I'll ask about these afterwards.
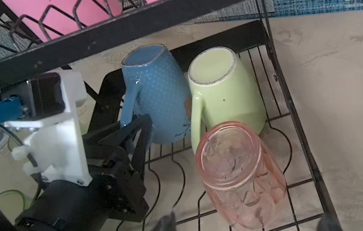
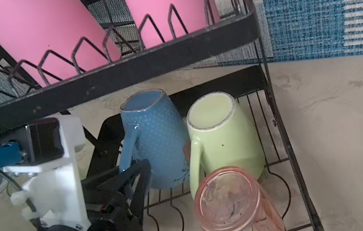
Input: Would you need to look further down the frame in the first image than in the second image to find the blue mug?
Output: no
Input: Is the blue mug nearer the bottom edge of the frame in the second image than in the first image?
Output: yes
